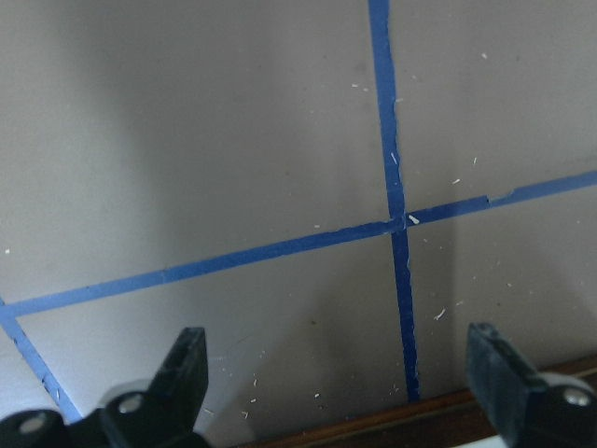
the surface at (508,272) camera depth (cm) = 28.6
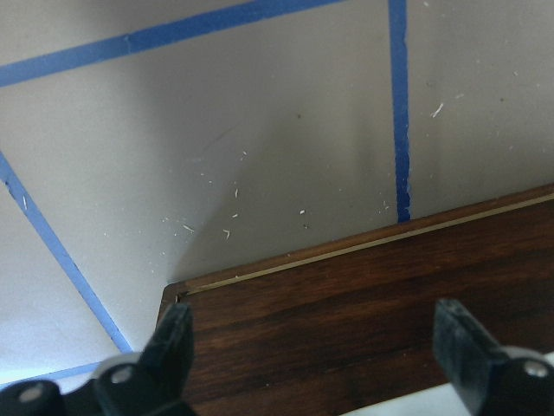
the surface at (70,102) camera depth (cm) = 22.3
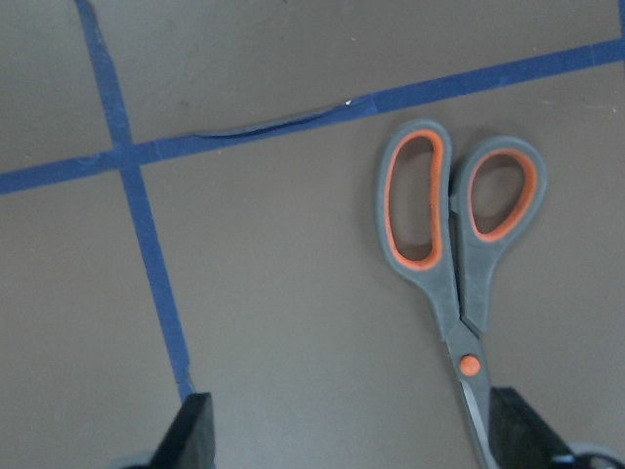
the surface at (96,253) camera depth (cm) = 22.2
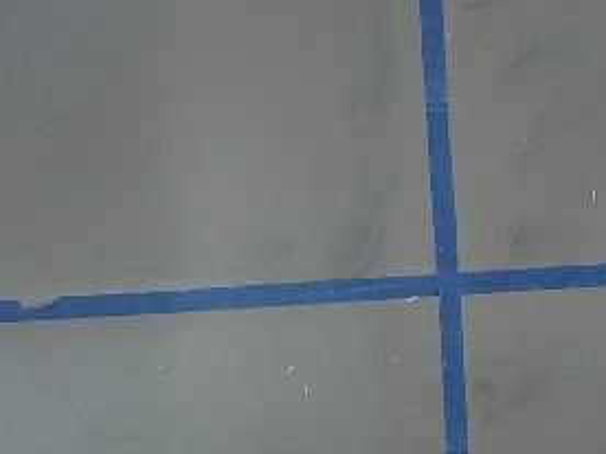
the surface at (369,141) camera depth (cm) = 45.1
